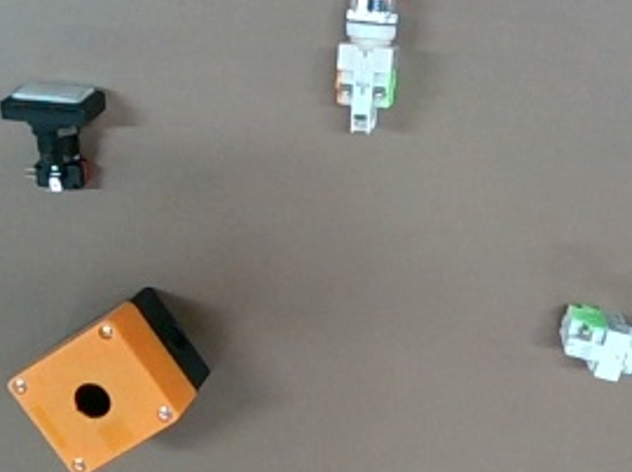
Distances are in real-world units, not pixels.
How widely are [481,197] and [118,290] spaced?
0.781 feet

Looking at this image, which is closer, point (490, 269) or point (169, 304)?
point (490, 269)

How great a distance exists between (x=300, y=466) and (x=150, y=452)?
3.95 inches

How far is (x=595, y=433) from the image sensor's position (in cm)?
56.7

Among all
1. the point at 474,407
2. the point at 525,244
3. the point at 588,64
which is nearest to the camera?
the point at 588,64

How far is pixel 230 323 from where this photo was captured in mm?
592

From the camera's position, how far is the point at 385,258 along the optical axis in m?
0.56

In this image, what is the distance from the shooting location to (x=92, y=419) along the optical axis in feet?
1.81

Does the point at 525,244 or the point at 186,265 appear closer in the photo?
the point at 525,244

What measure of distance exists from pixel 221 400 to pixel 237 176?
0.493 ft

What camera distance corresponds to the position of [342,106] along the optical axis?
539 millimetres

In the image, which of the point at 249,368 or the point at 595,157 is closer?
the point at 595,157

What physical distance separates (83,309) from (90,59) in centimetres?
16.1

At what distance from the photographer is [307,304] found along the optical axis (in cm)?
57.8

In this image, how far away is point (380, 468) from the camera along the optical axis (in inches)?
23.67

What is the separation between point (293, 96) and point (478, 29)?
0.383 feet

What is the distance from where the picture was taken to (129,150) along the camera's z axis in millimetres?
572

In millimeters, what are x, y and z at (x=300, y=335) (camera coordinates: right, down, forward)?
(-8, 62, 585)

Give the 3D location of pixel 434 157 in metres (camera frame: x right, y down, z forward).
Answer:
(0.071, -0.047, 0.538)

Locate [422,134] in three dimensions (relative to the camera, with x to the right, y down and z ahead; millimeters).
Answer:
(64, -61, 535)

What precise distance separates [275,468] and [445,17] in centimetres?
31.3

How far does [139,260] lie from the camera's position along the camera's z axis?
1.938ft

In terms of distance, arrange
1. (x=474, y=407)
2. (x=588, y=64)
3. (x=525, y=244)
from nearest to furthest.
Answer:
(x=588, y=64) < (x=525, y=244) < (x=474, y=407)
